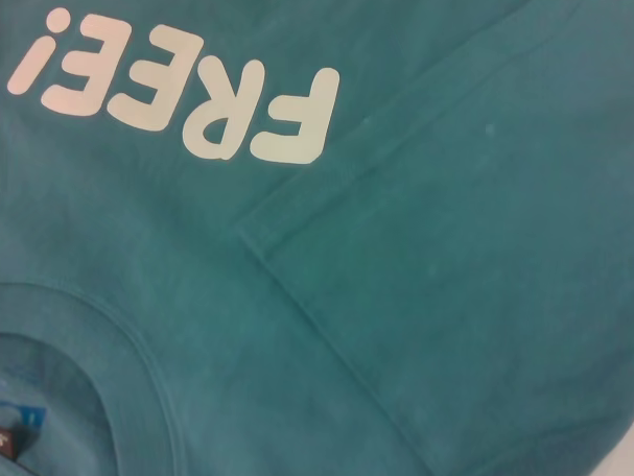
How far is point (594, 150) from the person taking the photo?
0.827 feet

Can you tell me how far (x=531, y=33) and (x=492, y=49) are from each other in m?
0.017

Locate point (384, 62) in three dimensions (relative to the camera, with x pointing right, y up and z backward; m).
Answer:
(0.031, 0.079, -0.287)

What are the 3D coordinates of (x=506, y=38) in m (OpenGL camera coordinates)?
(0.082, 0.087, -0.276)

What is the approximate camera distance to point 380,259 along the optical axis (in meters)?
0.260

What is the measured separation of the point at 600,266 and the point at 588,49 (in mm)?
93

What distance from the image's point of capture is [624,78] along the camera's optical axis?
257mm

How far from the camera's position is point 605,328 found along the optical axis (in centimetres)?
23.2

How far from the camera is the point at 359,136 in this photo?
0.915ft

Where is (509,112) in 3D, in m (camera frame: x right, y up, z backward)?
(0.080, 0.053, -0.266)

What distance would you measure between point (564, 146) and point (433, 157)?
5.2 centimetres

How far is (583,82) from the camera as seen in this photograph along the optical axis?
261 mm

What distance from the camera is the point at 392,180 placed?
0.269 metres

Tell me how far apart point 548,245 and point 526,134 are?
0.049 m

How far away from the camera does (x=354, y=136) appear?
0.280 meters

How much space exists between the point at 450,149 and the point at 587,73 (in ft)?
0.205

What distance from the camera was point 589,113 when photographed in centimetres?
25.7

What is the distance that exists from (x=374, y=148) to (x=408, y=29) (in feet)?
0.194
